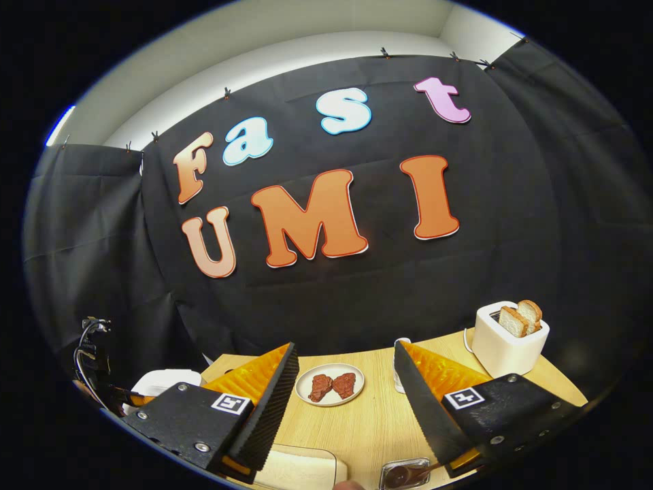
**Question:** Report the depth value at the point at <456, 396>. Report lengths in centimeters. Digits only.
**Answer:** 5.8

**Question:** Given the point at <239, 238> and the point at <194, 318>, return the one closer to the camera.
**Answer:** point at <239, 238>

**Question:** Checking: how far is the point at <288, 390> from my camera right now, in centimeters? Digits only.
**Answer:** 10.5

